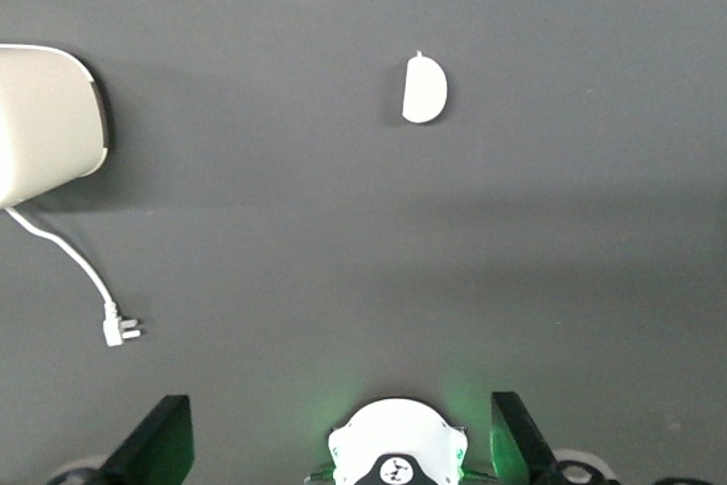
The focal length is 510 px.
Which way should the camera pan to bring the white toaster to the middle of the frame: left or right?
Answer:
Left
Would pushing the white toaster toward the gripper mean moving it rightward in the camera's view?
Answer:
Yes
